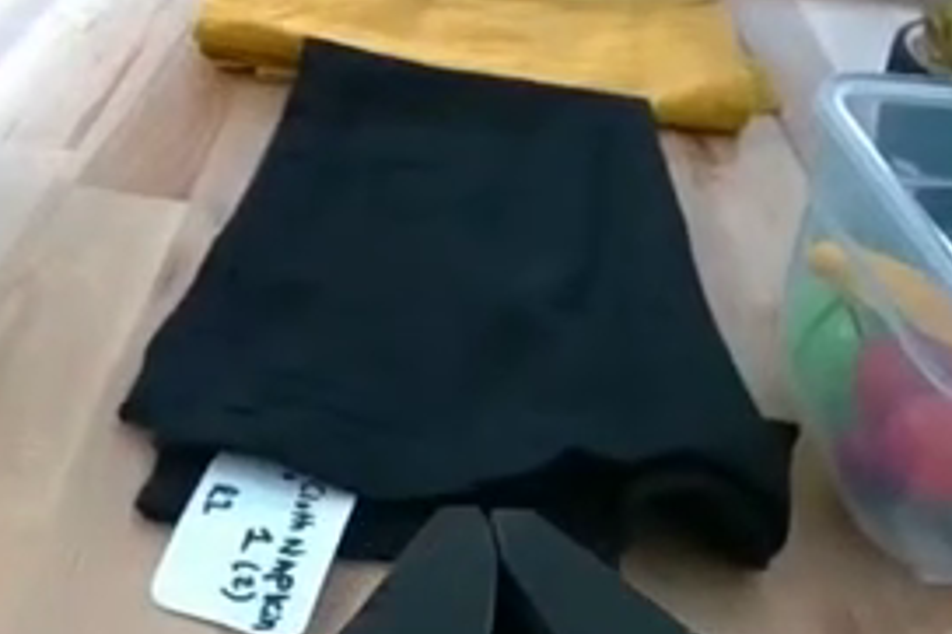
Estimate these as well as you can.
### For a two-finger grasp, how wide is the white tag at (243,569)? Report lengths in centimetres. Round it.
The true width of the white tag at (243,569) is 4 centimetres.

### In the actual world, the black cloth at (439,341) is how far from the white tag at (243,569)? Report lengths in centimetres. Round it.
The white tag at (243,569) lies at a distance from the black cloth at (439,341) of about 10 centimetres.

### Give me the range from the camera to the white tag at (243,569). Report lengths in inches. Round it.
Relative to the camera, the white tag at (243,569) sits at a depth of 10 inches.

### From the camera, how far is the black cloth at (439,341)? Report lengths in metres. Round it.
The distance between the lens and the black cloth at (439,341) is 0.32 metres.

